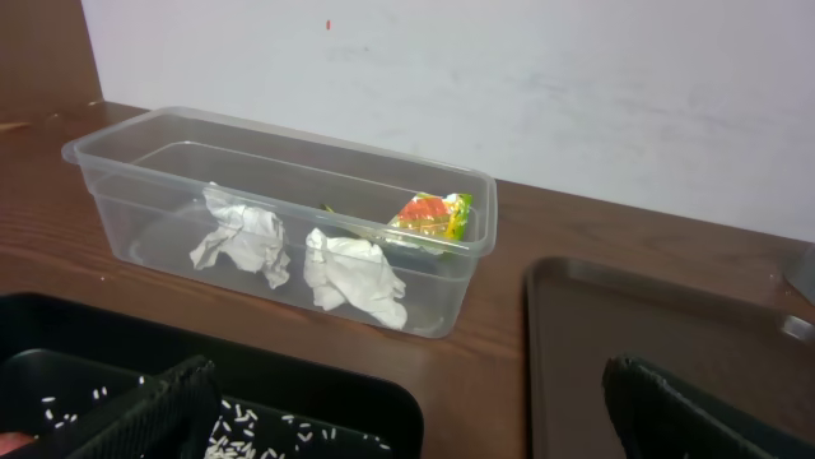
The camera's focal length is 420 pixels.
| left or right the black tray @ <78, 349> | Left. |
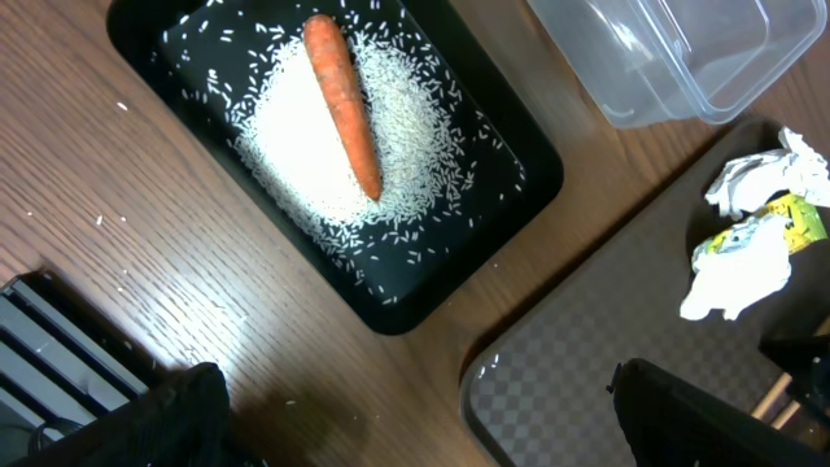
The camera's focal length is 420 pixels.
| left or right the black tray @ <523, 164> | Right. |
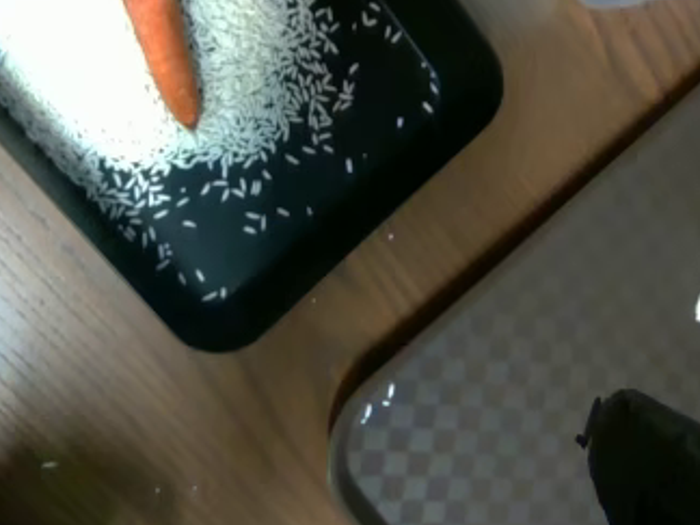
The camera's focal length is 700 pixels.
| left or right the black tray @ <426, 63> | Right. |
